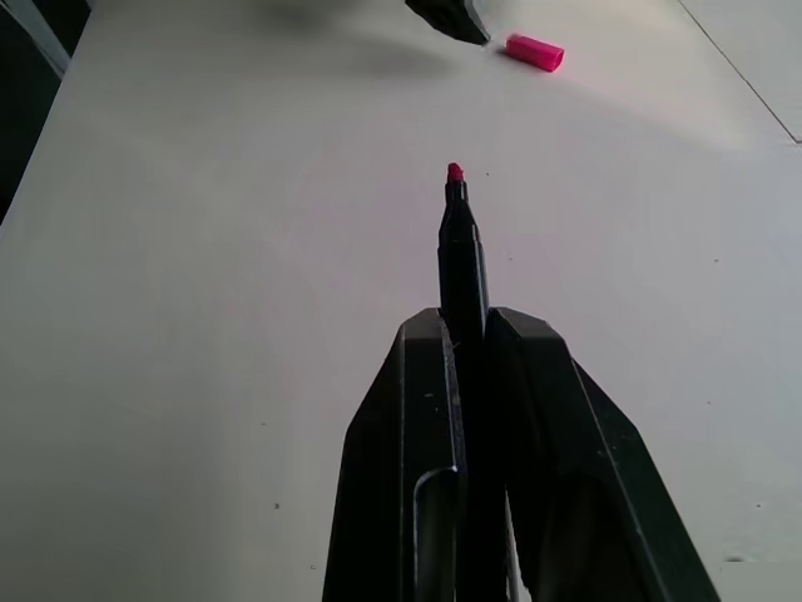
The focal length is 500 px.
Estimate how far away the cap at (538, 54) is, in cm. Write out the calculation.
Physical span ≈ 3.4 cm
Edges: (507, 44), (560, 61)
Span in pixels = sqrt((560 - 507)^2 + (61 - 44)^2) = 56 px
Distance from the camera = focal length * physical span / span in pixels = 500 * 3.4 / 56 = 30.4 cm
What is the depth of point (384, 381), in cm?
7.0
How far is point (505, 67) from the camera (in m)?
0.287
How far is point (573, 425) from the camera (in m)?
0.062
